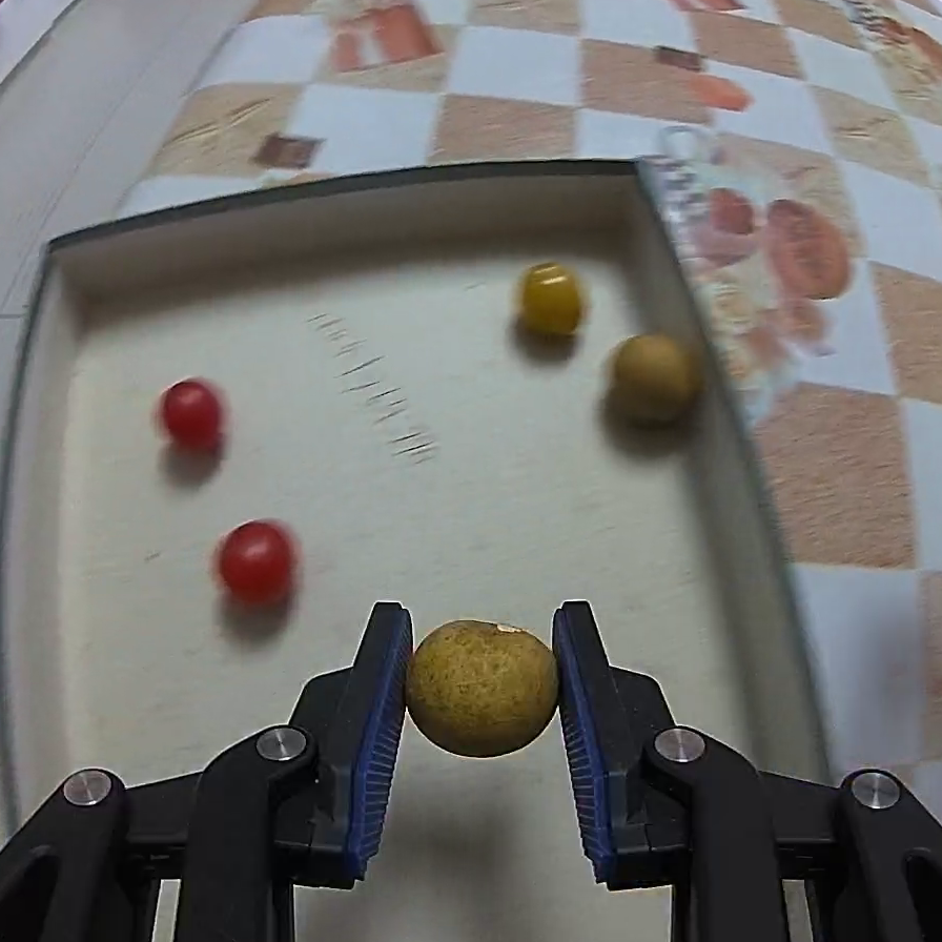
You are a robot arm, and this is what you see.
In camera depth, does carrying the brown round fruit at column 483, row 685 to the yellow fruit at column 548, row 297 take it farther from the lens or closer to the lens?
farther
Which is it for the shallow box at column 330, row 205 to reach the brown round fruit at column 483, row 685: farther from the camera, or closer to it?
closer
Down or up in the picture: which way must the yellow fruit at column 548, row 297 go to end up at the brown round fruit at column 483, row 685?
down
